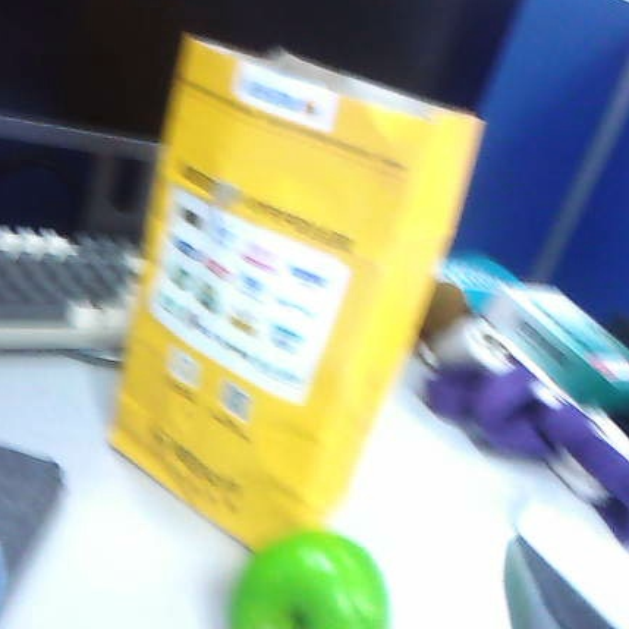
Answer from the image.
### vertical offset of the green apple at (310, 581) from the tool axis in the gripper's frame?
a: 19.5 cm down
b: 19.5 cm up
a

### How far do I shift left or right to line up with the green apple at (310, 581)?
0.6 cm right

### What's the left-right separation from the fingertips to the bag at (310, 185)?
0.5 cm right

### What's the approach-axis offset to the bag at (310, 185) from the fingertips?
a: 13.7 cm
b: 7.5 cm
c: 24.8 cm
c

